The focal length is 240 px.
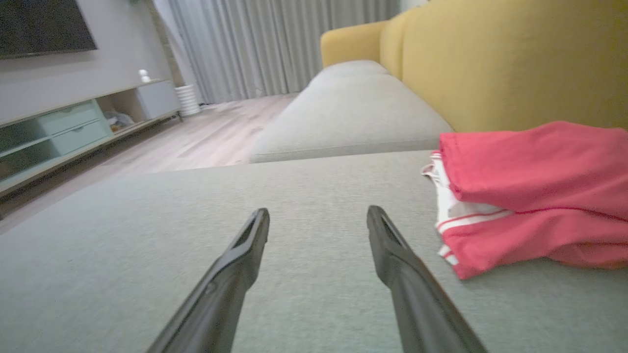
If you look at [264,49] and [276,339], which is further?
[264,49]

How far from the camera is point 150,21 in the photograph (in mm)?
2823

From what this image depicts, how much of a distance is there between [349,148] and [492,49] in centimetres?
34.0

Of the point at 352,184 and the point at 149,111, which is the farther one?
the point at 149,111

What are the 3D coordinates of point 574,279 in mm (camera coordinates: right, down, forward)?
(195, 62, 172)

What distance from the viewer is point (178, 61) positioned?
3267mm

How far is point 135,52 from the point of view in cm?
261.8

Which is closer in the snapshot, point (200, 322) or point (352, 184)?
point (200, 322)

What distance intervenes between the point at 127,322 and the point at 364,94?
91.0cm

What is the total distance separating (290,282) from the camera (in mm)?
206

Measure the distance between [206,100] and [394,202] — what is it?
4214mm

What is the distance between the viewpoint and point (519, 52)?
41.3cm

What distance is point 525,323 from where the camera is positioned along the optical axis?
0.509ft

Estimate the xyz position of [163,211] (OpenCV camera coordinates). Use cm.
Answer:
(-21.3, 2.1, 34.0)

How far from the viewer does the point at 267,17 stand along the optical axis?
3115mm

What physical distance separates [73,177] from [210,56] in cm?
254.0

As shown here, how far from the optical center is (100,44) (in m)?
2.237

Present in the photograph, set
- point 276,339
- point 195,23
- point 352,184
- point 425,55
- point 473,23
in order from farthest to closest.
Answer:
point 195,23 → point 425,55 → point 473,23 → point 352,184 → point 276,339

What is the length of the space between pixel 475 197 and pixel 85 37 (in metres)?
3.141

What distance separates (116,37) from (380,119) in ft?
10.432

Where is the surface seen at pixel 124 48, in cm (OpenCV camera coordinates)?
(-201.7, -157.0, 248.8)

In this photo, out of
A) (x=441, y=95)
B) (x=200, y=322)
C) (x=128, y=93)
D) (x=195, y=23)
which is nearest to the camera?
(x=200, y=322)

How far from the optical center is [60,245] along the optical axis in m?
0.312
